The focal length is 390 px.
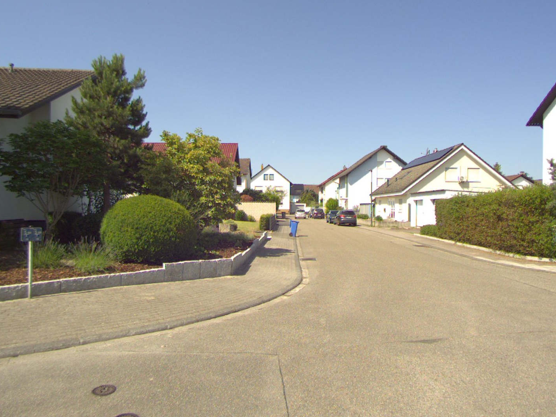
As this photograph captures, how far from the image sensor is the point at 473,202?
1606 cm

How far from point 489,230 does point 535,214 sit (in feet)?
7.13

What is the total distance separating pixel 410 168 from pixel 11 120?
127ft

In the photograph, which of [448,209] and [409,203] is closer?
[448,209]

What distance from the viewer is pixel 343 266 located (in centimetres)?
1055

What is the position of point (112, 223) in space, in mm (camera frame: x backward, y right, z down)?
(-8002, -3537, 316)

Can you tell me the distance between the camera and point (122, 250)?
796 cm

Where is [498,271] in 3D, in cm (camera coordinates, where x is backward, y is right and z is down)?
(-1029, 560, 155)

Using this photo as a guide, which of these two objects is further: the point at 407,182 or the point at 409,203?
the point at 407,182

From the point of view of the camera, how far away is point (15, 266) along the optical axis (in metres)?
6.87

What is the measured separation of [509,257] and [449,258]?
2059mm

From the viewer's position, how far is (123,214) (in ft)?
26.4

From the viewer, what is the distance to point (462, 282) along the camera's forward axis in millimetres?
8556

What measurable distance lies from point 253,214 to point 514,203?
24.3 meters

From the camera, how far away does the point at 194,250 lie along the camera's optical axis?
1045cm

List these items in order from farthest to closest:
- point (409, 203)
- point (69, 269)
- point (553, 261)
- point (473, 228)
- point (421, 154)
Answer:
point (421, 154), point (409, 203), point (473, 228), point (553, 261), point (69, 269)

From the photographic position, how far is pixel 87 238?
10.4 meters

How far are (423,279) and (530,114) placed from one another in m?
19.1

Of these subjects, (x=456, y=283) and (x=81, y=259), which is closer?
(x=81, y=259)

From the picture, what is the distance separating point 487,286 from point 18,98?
44.2 ft

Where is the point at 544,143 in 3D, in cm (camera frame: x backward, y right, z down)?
(-2214, 1450, -344)

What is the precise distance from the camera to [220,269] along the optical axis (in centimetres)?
827

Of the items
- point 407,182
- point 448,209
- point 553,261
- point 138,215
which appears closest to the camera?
point 138,215
